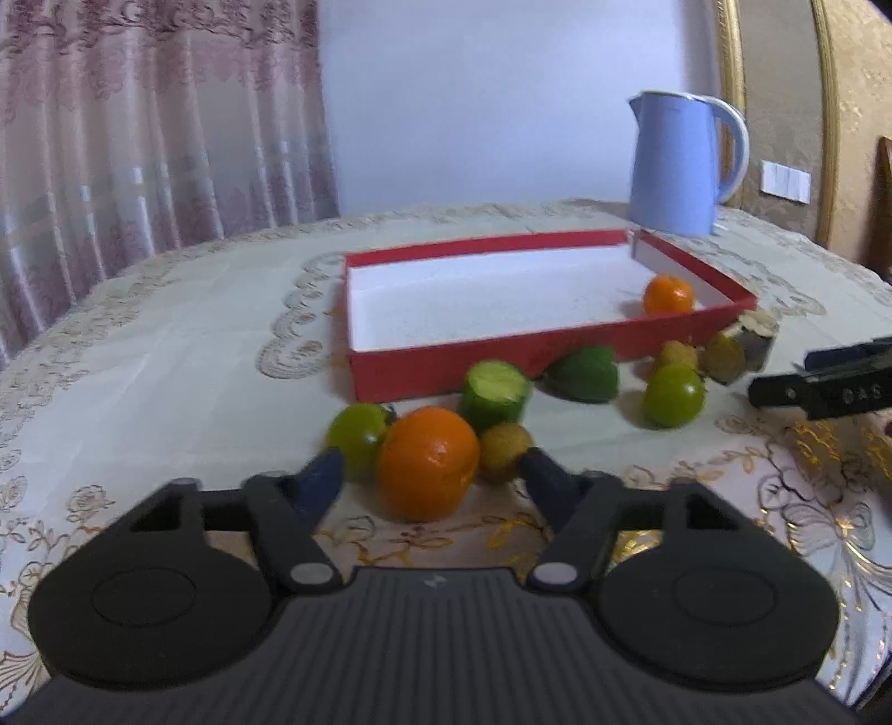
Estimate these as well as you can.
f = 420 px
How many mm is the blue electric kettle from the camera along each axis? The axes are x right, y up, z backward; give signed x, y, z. (365, 253, -520)
